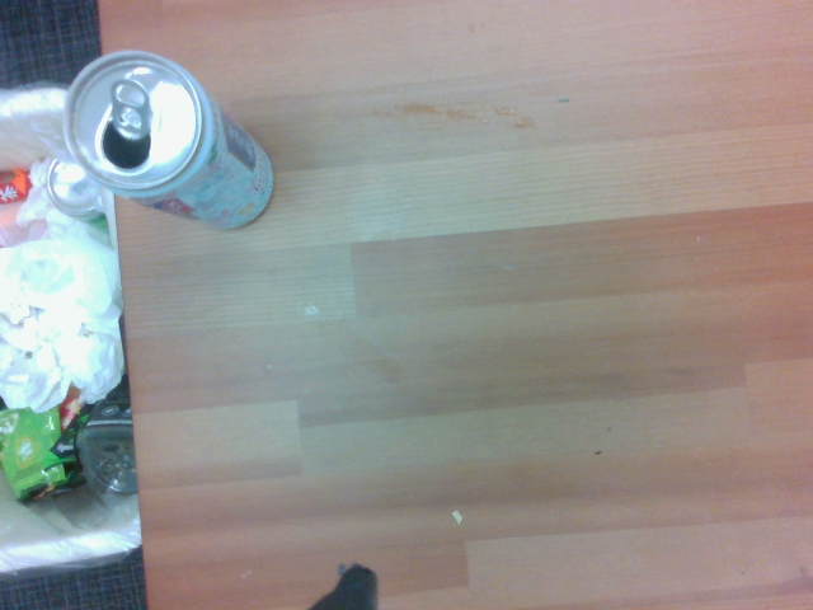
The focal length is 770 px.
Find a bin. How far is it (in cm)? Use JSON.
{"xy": [65, 554], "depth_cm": 50.1}
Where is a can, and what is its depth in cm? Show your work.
Pixel: (163, 137)
Opposite edges: (118, 195), (213, 100)
Span in the image = sqrt((213 - 118)^2 + (195 - 100)^2) = 134 px
Actual span: about 5.3 cm
Distance from the camera = focal length * actual span / span in the image = 770 * 5.3 / 134 = 30.5 cm
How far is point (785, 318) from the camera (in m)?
0.435
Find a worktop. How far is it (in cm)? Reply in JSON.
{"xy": [508, 357], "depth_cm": 43.7}
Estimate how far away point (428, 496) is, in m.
0.436
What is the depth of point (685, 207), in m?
0.437
